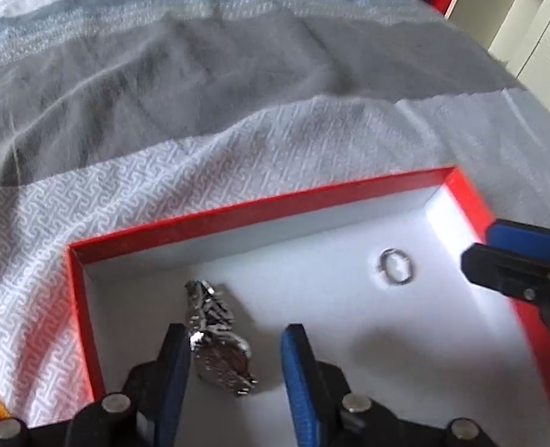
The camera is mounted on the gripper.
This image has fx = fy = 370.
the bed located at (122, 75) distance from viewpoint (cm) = 22
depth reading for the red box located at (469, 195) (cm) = 19
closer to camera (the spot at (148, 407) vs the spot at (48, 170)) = spot at (148, 407)
